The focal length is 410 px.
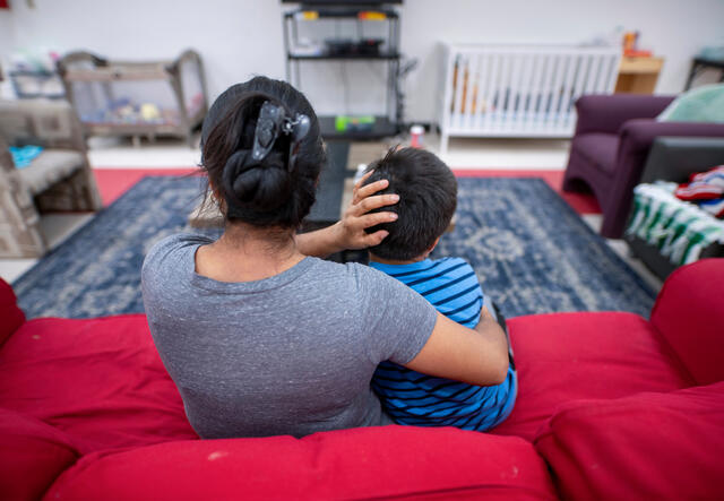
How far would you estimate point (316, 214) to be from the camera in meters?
1.64

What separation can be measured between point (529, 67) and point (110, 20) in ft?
13.5

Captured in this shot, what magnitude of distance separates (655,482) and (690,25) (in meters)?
5.19

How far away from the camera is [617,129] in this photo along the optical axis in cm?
284

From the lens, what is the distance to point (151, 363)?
42.4 inches

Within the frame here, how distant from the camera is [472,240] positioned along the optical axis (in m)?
2.39

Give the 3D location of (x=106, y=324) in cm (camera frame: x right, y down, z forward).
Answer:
(-74, 21, 120)

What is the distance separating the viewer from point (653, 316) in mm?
1164

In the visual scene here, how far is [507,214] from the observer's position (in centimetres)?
269

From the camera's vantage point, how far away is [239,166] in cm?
52

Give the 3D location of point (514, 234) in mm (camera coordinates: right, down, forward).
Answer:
(908, -95, 2455)

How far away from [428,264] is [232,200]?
438mm

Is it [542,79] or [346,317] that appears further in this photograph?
[542,79]

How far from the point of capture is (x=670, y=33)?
158 inches

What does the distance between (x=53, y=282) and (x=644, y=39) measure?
17.2 feet

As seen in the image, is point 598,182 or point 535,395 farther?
point 598,182

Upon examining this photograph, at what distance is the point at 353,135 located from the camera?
3.70 meters

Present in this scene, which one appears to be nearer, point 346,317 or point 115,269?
point 346,317

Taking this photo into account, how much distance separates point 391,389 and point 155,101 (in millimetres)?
4466

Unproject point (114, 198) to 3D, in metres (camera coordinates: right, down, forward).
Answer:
(-1.77, -0.37, 2.94)

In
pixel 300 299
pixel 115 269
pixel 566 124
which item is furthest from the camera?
pixel 566 124

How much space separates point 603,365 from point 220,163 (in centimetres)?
102

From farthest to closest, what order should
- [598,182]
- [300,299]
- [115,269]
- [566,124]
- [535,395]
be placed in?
[566,124]
[598,182]
[115,269]
[535,395]
[300,299]
